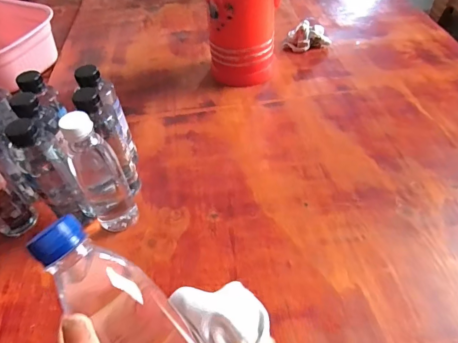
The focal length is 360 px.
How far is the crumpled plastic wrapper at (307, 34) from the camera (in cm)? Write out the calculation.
Endpoints: (284, 48), (328, 36)
True size ≈ 10.2 cm
Apparent size = √((328 - 284)² + (48 - 36)²) = 46 px
Distance from the camera = focal length · true size / apparent size = 360 · 10.2 / 46 = 79.8 cm
